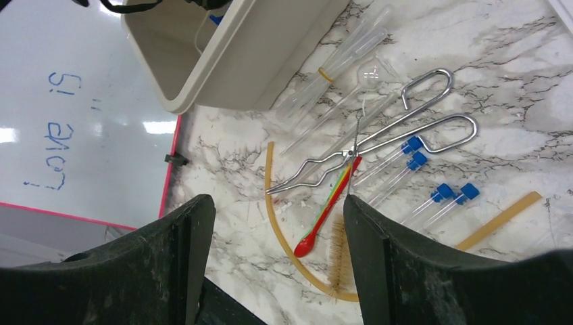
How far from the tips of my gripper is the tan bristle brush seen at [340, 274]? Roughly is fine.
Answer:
22 centimetres
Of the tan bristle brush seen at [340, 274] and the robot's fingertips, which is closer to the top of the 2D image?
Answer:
the robot's fingertips
